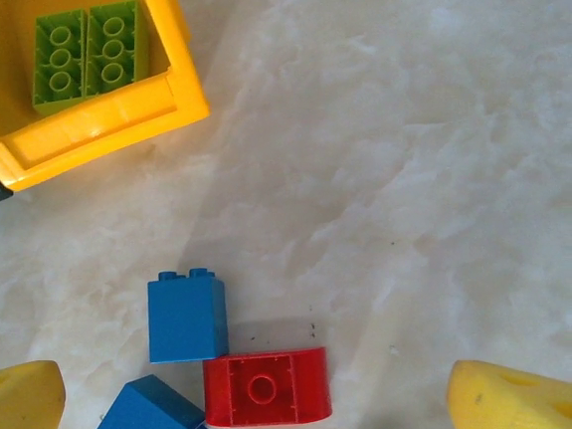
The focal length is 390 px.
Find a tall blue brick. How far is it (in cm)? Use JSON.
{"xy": [186, 317], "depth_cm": 18.4}
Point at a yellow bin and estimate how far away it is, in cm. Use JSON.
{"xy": [95, 120], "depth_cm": 20.5}
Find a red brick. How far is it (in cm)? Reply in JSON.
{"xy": [266, 389], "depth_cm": 18.4}
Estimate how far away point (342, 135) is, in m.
0.227
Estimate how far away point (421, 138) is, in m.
0.220
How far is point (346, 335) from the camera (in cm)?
20.3
